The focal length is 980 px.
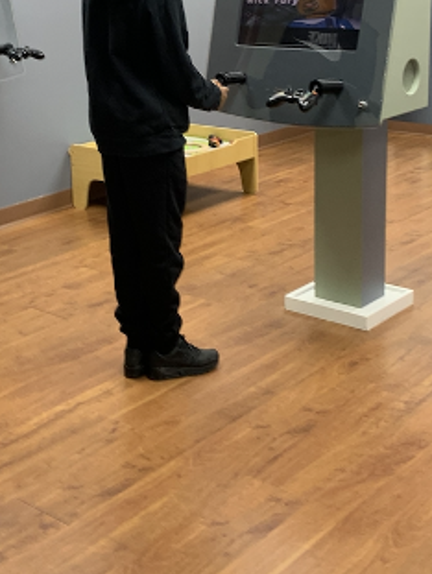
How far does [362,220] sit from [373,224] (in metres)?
0.06

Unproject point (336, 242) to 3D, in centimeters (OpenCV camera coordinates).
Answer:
(32, -12, 267)

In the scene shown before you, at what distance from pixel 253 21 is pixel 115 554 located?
4.14 feet

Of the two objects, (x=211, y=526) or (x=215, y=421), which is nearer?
(x=211, y=526)

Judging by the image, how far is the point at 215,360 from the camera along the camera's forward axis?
2453mm

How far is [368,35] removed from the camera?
2155 millimetres

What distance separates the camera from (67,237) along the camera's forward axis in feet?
11.5

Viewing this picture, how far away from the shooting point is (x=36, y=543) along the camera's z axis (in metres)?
1.79

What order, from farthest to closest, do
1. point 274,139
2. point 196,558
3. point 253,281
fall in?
point 274,139, point 253,281, point 196,558

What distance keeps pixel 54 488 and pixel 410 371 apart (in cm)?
93

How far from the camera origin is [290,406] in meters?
2.27

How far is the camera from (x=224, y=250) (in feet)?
11.0

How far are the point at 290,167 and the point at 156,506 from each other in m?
2.81

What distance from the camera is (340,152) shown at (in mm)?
2561

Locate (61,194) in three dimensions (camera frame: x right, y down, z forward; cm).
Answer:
(-61, -37, 387)

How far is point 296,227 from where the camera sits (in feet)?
11.7

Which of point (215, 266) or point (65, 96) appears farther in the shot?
point (65, 96)

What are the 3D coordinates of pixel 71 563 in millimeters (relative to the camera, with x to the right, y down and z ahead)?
(-249, 470, 1730)

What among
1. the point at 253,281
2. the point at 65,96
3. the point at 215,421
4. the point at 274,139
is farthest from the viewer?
the point at 274,139

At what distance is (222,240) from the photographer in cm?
344

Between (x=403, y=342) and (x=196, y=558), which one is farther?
(x=403, y=342)

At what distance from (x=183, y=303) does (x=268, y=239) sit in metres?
0.67

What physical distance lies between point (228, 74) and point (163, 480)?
0.98m
